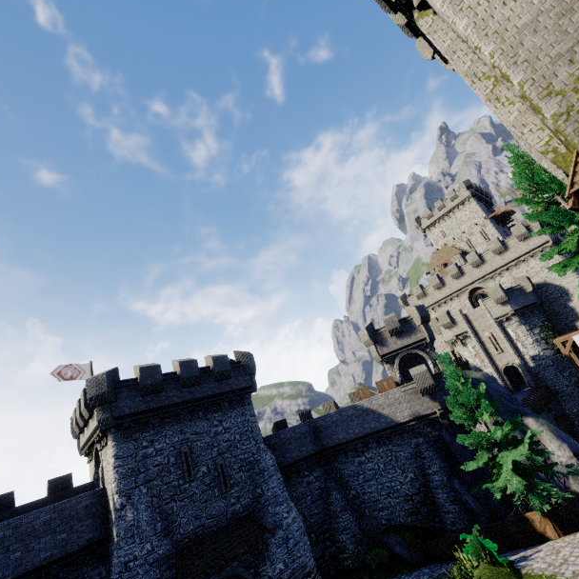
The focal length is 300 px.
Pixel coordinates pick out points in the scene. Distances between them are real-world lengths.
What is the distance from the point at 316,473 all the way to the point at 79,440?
19590 mm

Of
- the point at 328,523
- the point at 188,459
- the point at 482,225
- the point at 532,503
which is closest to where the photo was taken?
the point at 532,503

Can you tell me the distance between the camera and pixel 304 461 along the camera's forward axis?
82.9 ft

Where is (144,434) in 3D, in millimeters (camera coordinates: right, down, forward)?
(-9007, 9051, 18835)

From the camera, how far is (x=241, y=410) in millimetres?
23201

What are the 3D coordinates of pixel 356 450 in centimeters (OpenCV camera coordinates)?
(568, 1369, 2546)

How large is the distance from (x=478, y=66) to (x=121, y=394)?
2380 centimetres

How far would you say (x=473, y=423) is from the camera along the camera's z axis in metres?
19.1

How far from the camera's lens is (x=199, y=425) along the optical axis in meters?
20.9

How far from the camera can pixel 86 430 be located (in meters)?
21.9

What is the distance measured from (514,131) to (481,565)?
17109 millimetres

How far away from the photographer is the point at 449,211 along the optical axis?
5626cm

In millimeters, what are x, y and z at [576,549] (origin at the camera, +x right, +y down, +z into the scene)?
(12279, 11164, 12718)

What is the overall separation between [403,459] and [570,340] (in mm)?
22002

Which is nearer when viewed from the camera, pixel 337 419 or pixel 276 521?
pixel 276 521

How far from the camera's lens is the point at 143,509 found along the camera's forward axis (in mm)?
16660

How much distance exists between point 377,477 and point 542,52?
2709 cm

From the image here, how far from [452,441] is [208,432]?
714 inches

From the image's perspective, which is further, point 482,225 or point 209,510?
point 482,225

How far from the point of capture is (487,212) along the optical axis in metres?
53.1

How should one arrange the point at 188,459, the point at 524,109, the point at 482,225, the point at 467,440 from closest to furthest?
the point at 524,109 < the point at 467,440 < the point at 188,459 < the point at 482,225

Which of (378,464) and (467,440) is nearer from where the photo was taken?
(467,440)

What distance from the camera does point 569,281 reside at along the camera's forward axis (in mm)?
34653
